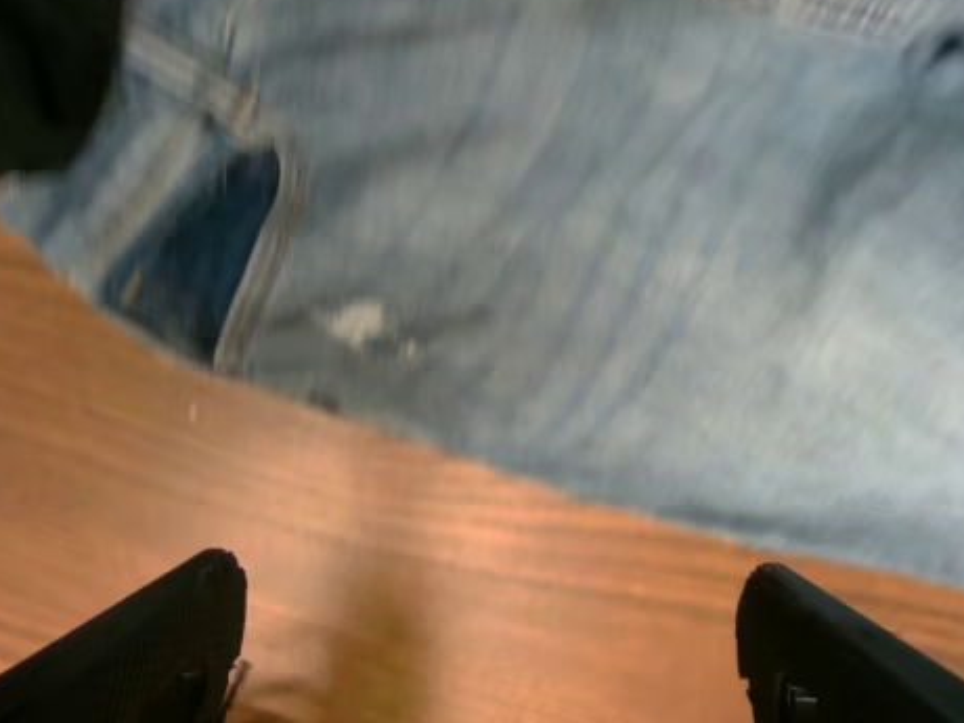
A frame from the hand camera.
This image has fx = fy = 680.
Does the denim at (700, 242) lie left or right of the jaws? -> Right.
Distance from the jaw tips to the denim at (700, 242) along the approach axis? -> 0.184 m.
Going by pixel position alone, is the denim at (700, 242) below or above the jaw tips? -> Above.
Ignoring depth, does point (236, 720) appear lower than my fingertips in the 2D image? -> Yes.
